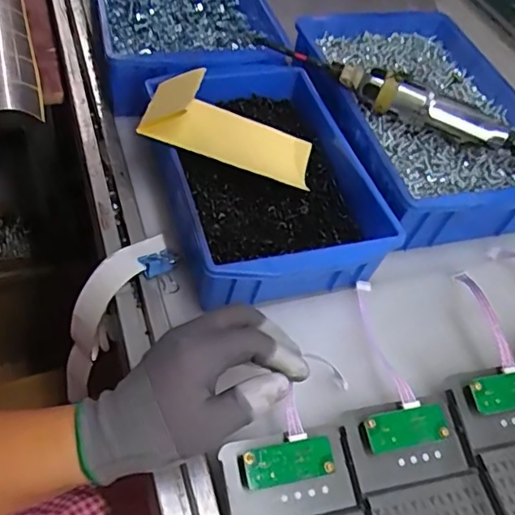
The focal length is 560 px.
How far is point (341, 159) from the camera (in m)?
0.490
